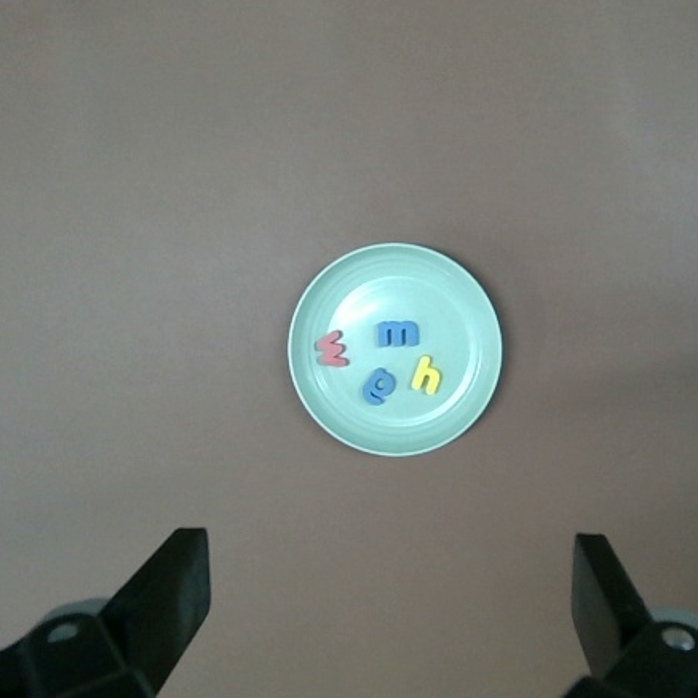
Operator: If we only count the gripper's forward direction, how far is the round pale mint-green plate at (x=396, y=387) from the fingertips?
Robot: 17.1 in
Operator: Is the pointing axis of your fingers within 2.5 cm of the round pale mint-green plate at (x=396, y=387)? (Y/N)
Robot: N
